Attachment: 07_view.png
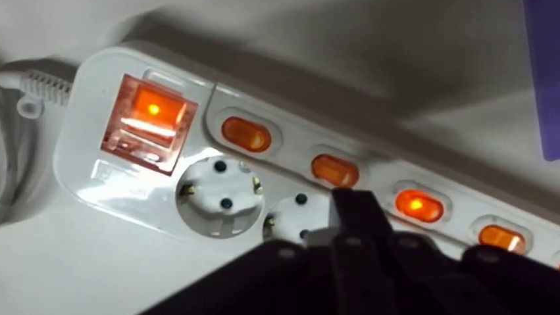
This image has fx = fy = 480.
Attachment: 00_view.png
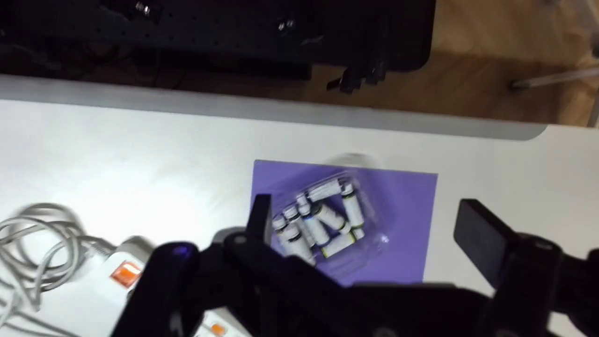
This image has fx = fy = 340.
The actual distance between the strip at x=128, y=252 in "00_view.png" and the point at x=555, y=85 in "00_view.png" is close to 203 cm.
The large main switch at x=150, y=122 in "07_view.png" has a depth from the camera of 20 cm.
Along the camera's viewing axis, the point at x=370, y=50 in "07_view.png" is 24 cm out.
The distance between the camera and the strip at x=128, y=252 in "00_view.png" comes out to 50 cm.
